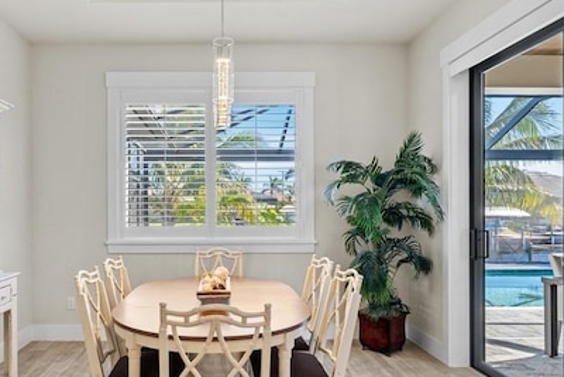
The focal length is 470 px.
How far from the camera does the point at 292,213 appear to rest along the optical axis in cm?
463

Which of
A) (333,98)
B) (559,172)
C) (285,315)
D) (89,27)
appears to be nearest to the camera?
(285,315)

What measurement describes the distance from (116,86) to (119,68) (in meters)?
0.19

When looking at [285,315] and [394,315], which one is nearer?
[285,315]

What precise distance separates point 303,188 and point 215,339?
2795 mm

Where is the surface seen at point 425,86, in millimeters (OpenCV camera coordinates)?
(1255, -907, 4499)

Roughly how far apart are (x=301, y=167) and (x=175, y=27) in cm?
173

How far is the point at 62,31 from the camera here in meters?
4.08

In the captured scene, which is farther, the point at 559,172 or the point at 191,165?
the point at 191,165

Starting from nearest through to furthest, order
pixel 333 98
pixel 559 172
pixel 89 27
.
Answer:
1. pixel 559 172
2. pixel 89 27
3. pixel 333 98

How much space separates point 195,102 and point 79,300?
109 inches

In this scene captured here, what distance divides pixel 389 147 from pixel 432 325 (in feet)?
5.55

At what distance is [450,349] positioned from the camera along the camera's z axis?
3.94m

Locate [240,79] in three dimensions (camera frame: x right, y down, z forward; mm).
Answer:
(-415, -1043, 4562)

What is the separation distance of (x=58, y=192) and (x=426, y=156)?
3.44 m

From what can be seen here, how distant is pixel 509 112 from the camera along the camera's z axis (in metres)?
3.63

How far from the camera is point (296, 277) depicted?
4568 mm

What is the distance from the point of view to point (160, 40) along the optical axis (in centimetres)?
440

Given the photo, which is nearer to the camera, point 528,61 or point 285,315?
point 285,315

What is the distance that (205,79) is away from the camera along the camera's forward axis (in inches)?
177

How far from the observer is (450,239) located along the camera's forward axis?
13.0 feet

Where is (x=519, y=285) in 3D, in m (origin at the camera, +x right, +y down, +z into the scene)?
(1.61, 0.67, 3.49)

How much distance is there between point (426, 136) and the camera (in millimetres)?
4445
